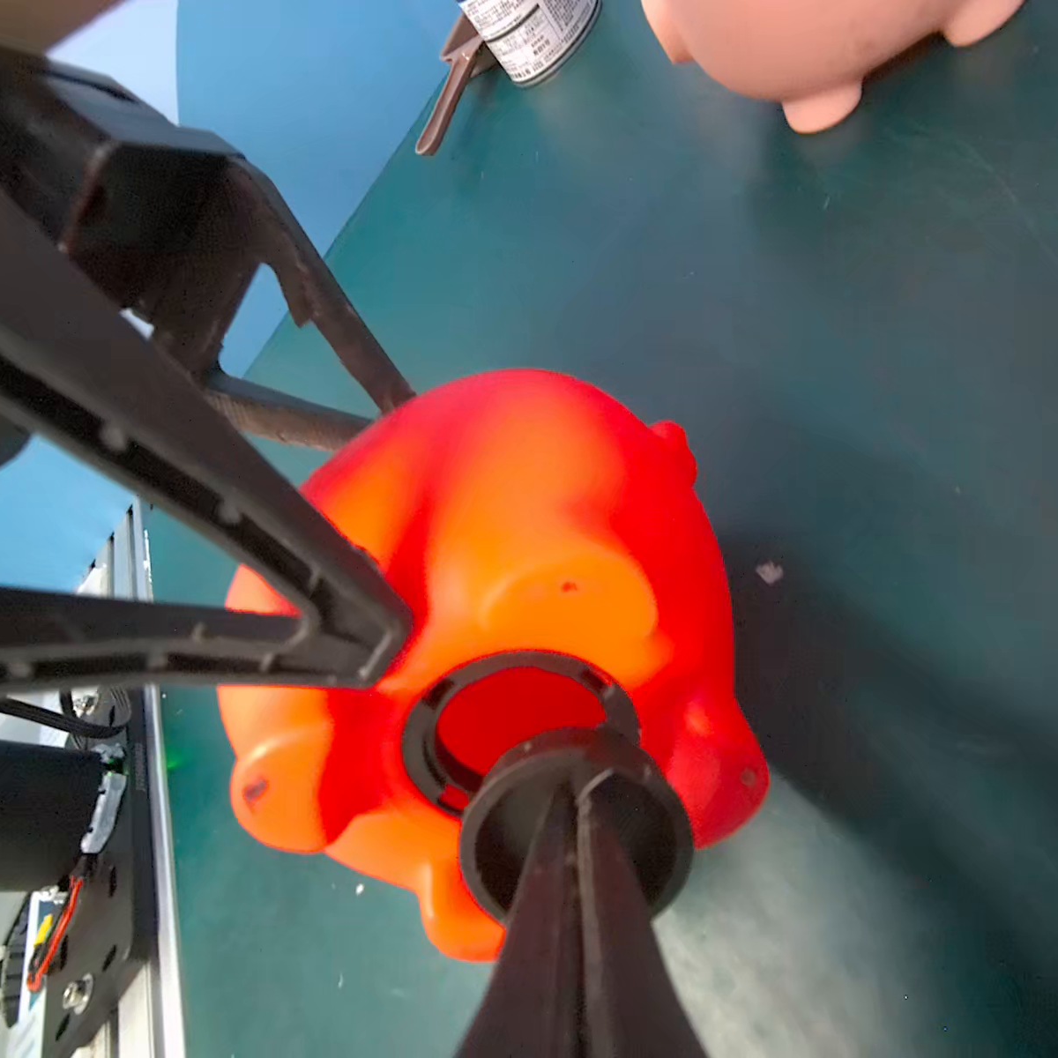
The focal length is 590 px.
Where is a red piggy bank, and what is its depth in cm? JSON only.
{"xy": [512, 497], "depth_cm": 10.1}
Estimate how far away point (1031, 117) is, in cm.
17.5
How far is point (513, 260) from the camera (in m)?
0.32
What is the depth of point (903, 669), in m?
0.14
